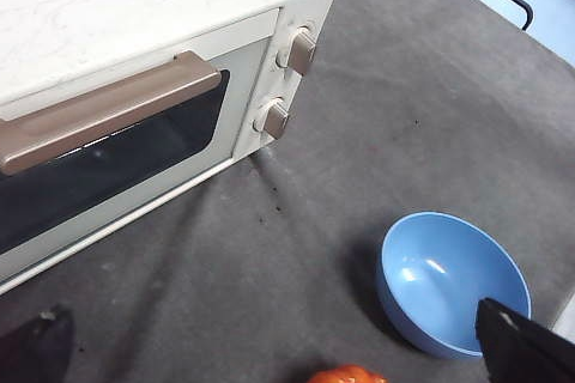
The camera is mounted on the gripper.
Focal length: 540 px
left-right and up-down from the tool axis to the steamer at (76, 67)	4.1 inches left, 1.2 inches up.
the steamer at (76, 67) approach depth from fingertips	6.9 inches.
